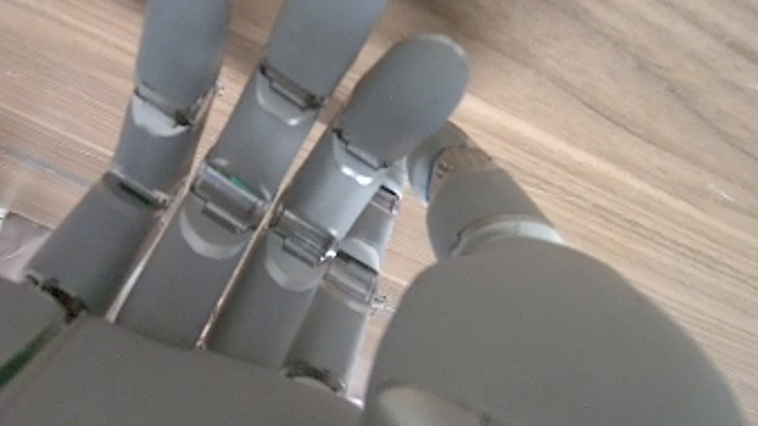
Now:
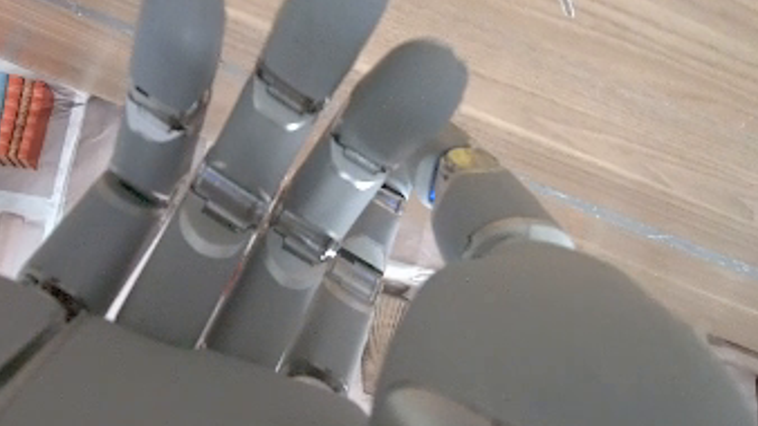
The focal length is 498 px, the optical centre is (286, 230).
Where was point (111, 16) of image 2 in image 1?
[25, 152]
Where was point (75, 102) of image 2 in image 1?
out of view
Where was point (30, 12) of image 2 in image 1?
out of view
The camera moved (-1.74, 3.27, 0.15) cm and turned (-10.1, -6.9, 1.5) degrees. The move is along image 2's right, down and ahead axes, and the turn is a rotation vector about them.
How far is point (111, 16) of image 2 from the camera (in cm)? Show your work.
In image 1: (25, 152)
Lens distortion: small, but non-square pixels can throw off triangulation
Depth by eye ≈ 35.9 cm
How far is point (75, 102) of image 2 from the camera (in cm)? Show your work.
In image 1: out of view, so can't triangulate
Depth by eye ≈ 62.5 cm
